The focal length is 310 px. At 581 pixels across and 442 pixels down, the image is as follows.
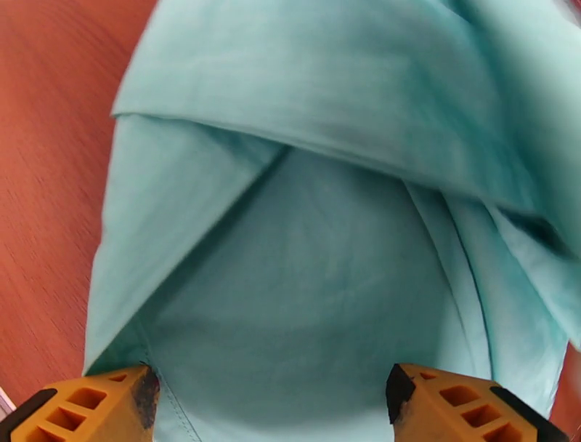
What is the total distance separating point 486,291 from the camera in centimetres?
8.8

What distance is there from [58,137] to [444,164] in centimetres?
13.6

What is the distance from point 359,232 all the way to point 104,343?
3.41 inches

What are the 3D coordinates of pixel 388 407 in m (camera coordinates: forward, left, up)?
(0.086, -0.038, -0.060)

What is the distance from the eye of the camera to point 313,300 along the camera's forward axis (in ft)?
0.297

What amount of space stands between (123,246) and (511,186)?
13.2 centimetres

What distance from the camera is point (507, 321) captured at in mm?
88

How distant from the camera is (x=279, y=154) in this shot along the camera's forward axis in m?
0.087

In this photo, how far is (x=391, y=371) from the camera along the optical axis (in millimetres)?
88

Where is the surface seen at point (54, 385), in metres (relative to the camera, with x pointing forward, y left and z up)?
(0.058, 0.062, -0.043)

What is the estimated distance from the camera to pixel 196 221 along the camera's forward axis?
0.086 m

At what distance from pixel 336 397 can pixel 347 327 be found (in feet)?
0.089

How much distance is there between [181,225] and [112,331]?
1.60 inches

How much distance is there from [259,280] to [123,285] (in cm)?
4.2

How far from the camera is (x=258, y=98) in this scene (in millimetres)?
83

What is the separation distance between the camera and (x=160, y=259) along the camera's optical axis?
0.085 metres

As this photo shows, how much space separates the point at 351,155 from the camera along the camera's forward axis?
0.278ft

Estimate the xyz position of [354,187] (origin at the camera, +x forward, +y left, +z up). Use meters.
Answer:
(0.089, -0.023, 0.012)
